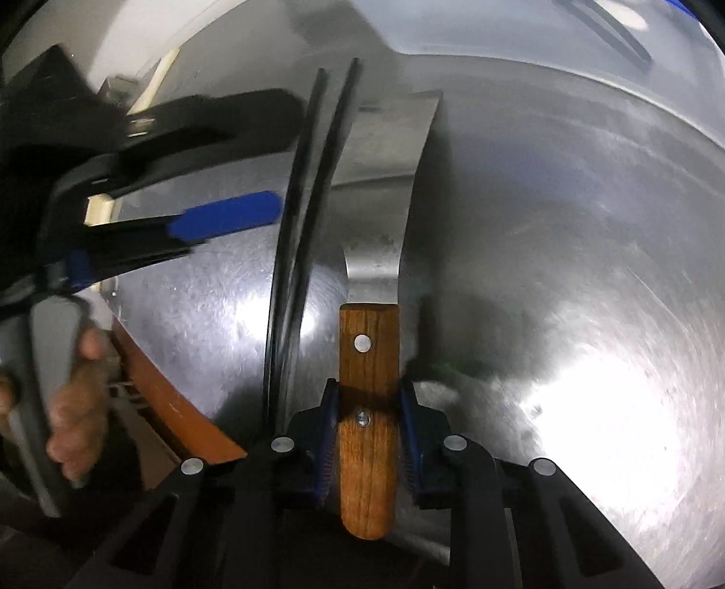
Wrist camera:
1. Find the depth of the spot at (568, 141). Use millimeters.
Around 96 millimeters.
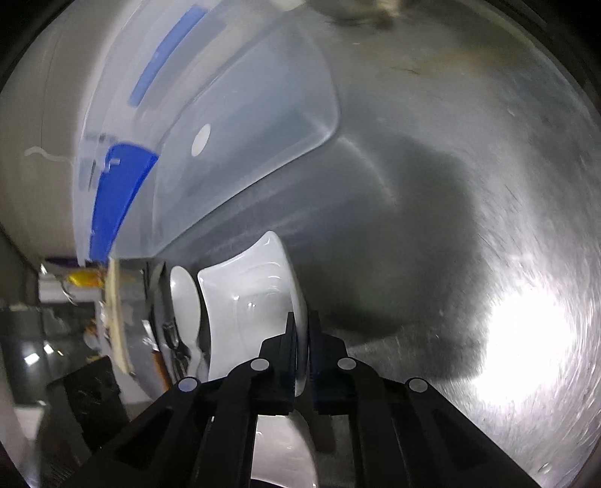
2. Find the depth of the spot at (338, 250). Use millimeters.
Around 138 millimeters.
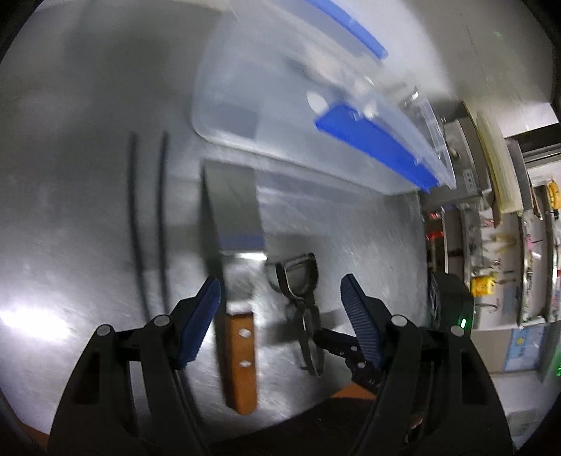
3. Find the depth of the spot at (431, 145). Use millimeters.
Around 326 millimeters.
